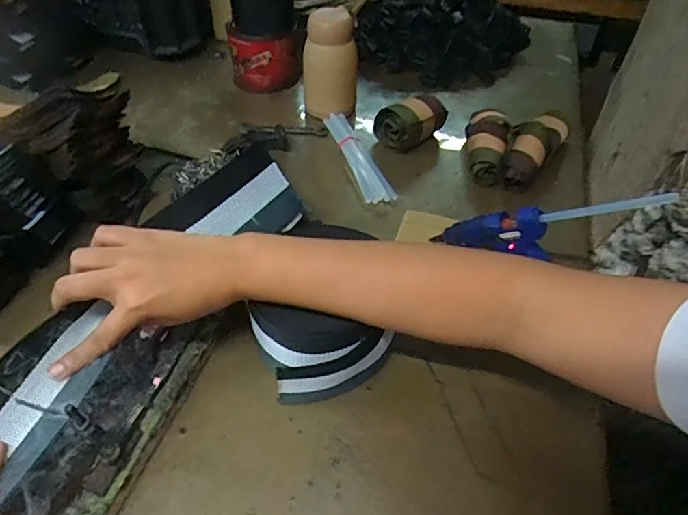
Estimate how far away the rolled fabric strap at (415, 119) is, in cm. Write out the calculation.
Opposite edges: (379, 141), (440, 101)
True size ~ 9.8 cm
Apparent size = sqrt((440 - 379)**2 + (141 - 101)**2) = 73 px
Focal length ~ 500 px
Depth = focal length * true size / apparent size = 500 * 9.8 / 73 = 67.1 cm
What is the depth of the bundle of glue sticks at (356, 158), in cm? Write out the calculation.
Opposite edges: (328, 116), (386, 202)
True size ~ 13.6 cm
Apparent size = sqrt((386 - 328)**2 + (202 - 116)**2) = 104 px
Depth = focal length * true size / apparent size = 500 * 13.6 / 104 = 65.4 cm
